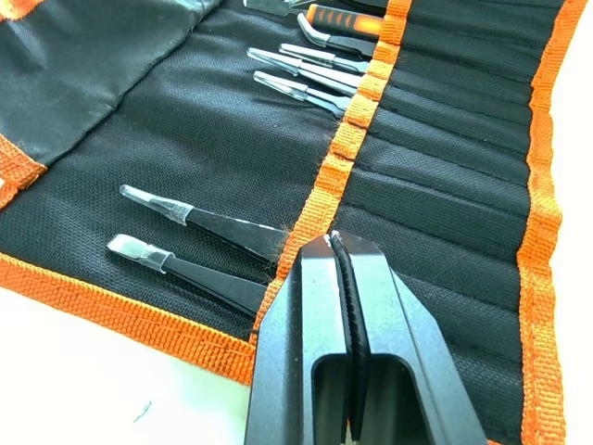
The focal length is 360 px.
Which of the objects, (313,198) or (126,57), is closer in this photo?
(313,198)

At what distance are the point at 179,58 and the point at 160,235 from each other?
0.282ft

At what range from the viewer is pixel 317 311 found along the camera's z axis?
0.214 ft

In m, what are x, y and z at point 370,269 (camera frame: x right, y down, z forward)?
(0.015, 0.010, 0.074)

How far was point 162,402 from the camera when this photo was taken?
92 millimetres

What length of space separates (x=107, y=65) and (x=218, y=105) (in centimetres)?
5.0

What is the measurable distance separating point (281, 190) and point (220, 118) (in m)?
0.037

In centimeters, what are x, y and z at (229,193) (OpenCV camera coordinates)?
(-2.3, -0.9, 12.2)

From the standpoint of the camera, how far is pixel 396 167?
0.126 metres

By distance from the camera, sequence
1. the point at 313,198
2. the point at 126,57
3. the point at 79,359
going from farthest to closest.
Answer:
the point at 126,57
the point at 313,198
the point at 79,359

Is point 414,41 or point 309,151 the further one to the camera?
point 414,41

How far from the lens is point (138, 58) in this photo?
0.149 meters

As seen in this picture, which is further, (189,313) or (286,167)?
(286,167)

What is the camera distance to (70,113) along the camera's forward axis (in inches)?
5.07

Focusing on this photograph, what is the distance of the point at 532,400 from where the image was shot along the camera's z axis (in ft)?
0.299

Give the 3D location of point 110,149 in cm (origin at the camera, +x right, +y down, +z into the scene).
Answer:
(-6.5, -2.5, 12.7)

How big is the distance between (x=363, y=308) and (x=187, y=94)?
114 mm

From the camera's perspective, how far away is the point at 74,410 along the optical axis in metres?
0.090

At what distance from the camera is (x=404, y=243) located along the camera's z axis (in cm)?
11.3

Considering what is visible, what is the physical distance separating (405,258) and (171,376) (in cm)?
7.4

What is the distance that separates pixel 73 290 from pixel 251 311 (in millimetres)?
50

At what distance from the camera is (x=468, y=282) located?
0.105m

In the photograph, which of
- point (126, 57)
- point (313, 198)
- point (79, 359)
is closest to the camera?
point (79, 359)
